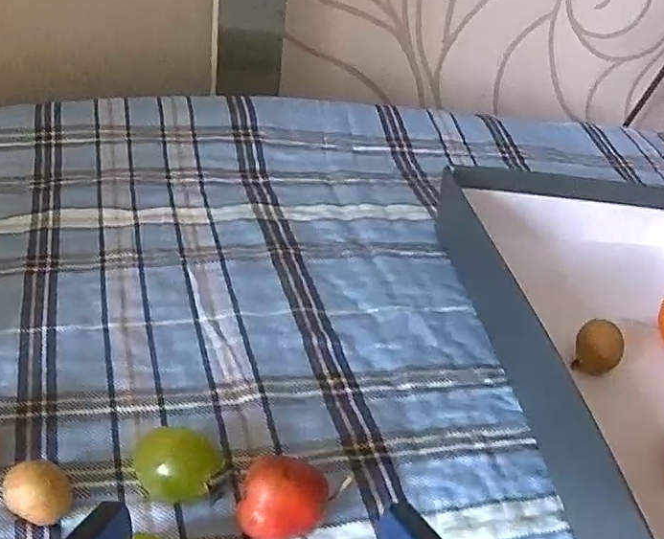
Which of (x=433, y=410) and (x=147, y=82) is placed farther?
(x=147, y=82)

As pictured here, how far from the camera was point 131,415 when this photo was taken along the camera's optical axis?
0.884 feet

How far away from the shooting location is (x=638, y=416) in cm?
30.0

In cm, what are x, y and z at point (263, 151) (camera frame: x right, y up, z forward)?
(-4.3, 7.5, 45.0)

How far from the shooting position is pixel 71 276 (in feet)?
1.103

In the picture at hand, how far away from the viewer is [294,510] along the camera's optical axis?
0.221m

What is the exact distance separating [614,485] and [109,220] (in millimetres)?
287

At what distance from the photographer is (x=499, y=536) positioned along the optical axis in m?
0.243

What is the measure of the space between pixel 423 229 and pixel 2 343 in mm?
238

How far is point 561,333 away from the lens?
1.123 feet

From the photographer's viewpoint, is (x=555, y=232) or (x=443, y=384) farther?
(x=555, y=232)

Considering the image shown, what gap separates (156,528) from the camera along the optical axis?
22.8cm

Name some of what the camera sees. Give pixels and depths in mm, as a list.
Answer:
- red apple (283, 498): 220 mm
- small tan fruit (37, 490): 214 mm
- tray (537, 364): 282 mm

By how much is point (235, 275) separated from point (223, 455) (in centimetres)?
11.3

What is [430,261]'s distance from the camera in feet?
1.263

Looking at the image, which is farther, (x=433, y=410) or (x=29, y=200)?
(x=29, y=200)

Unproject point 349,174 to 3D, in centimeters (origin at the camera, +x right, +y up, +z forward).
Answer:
(1.1, 6.0, 45.3)

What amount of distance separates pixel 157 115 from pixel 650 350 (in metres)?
0.324
